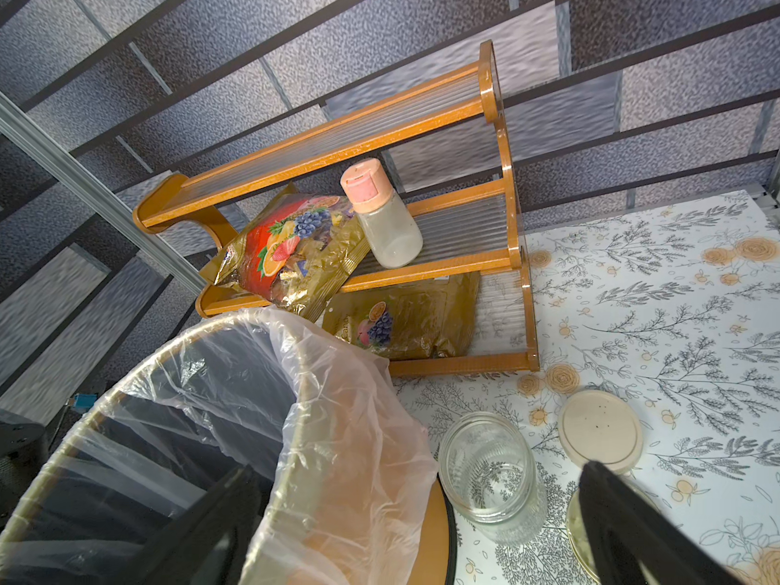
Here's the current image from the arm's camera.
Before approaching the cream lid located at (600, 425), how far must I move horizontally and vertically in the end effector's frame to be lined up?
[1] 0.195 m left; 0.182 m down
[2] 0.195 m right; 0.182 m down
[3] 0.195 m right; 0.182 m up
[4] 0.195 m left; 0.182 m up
[2]
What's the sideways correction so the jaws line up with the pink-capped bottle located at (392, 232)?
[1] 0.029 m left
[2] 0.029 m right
[1]
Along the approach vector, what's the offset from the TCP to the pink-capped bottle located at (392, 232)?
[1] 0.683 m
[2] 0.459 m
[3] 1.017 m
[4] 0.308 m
[4]
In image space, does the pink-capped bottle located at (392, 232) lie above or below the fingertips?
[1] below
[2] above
[2]
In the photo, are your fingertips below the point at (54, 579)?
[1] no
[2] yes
[1]
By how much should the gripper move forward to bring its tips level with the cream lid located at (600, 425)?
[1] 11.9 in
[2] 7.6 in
[2]
